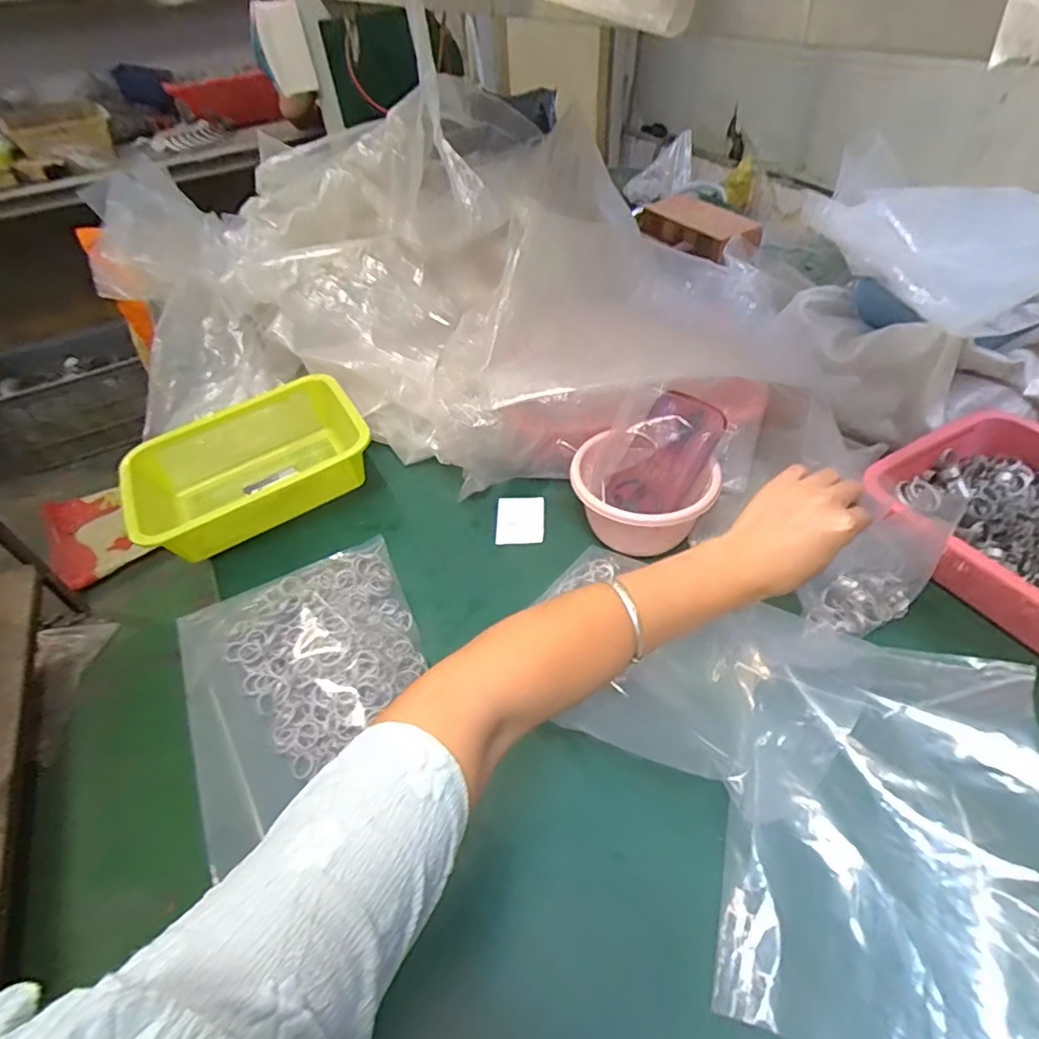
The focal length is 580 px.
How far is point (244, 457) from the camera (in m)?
0.651
